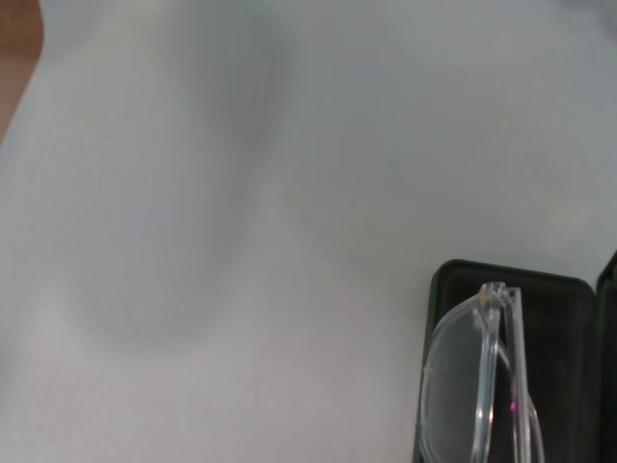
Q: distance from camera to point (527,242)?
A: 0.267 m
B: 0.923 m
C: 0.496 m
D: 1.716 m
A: A
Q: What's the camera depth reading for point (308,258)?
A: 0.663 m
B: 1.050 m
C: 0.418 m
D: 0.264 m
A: D
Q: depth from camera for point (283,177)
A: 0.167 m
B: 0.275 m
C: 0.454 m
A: B
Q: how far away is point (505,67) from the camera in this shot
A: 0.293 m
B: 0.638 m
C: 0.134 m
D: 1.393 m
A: A
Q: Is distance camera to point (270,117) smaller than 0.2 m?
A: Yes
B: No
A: B
